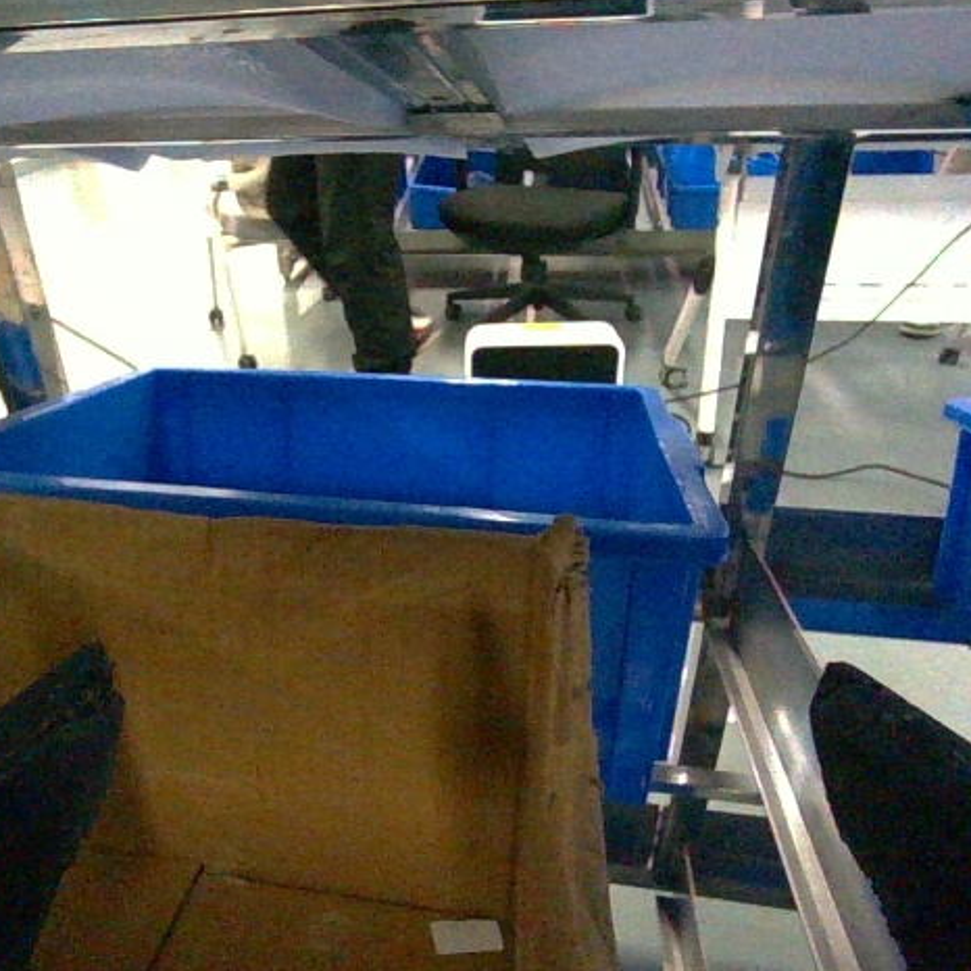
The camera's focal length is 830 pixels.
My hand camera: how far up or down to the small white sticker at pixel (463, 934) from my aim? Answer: 28.7 cm down
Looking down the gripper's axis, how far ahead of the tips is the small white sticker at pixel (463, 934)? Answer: 14.1 cm
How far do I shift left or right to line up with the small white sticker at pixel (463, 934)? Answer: 2.4 cm to the right
